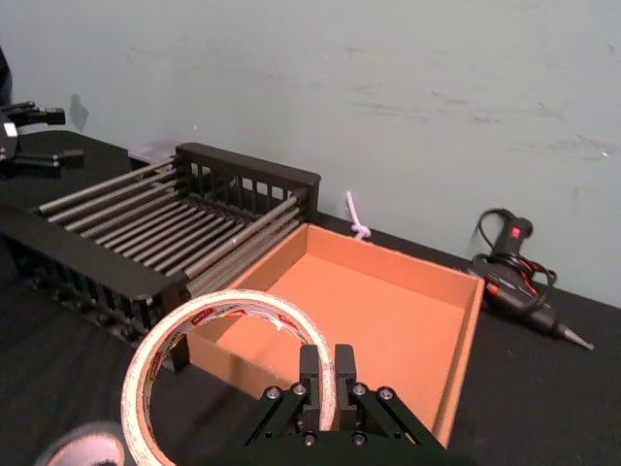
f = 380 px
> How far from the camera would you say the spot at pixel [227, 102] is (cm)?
57.9 centimeters
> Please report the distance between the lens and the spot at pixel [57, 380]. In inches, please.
11.4 inches
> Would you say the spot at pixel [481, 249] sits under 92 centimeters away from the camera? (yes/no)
yes
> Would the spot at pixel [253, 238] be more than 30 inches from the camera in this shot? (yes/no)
no
